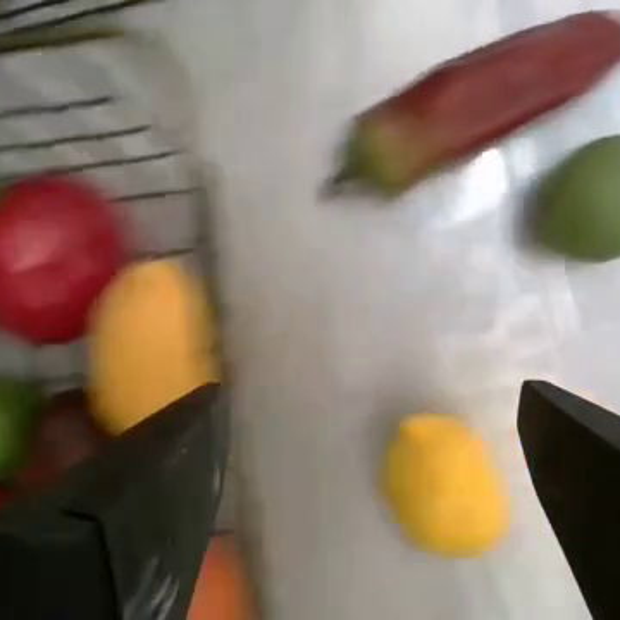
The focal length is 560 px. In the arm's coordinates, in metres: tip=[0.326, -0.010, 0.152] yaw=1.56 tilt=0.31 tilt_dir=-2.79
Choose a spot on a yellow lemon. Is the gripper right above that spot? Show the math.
Yellow lemon: at (445, 489)
Where the gripper would land: (373, 327)
Error right in the image ≈ 0.032 m
Error up in the image ≈ -0.067 m
Image right, in the arm's axes = (cos(yaw), sin(yaw)) = (cos(1.56), sin(1.56)) = (0.011, 1.000)
Image up, in the arm's axes = (-sin(yaw), cos(yaw)) = (-1.000, 0.011)
Move = error right * image right + error up * image up = 0.032 * (0.011, 1.000) + (-0.067) * (-1.000, 0.011) = (0.067, 0.031) m
Goal = tip + move = (0.326, -0.010) + (0.067, 0.031) = (0.393, 0.021) m
Distance to move = sqrt(0.067^2 + 0.031^2) = 0.074 m
Lined up (within 0.02 m)? 0.074 >= 0.02, so no
